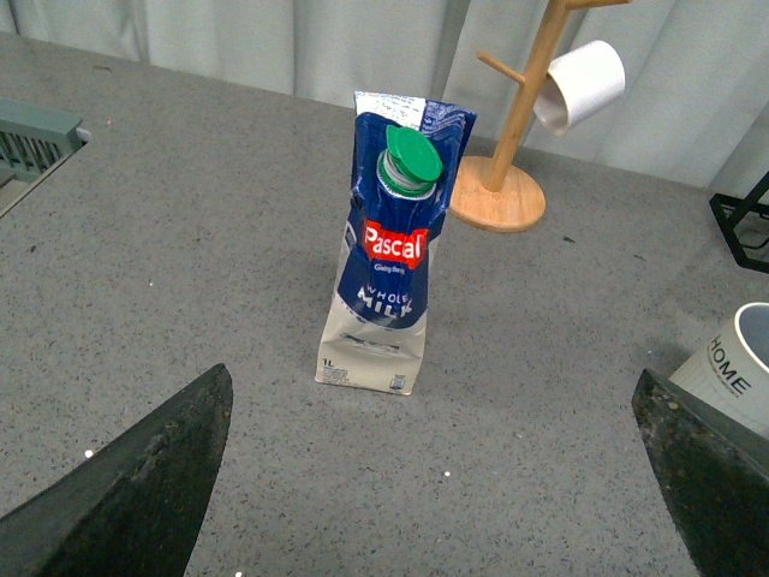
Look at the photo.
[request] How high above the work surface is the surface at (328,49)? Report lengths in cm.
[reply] 6.8
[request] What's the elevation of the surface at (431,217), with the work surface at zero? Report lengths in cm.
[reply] 17.3
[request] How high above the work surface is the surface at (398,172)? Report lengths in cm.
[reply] 18.8
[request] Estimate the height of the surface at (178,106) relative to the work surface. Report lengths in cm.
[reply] 0.0
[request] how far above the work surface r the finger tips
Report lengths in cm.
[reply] 22.9
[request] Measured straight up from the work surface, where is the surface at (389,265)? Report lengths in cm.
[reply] 14.7
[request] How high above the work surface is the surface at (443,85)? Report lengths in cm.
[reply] 5.5
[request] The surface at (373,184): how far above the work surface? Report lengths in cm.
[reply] 18.0
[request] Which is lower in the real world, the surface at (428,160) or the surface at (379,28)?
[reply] surface at (379,28)
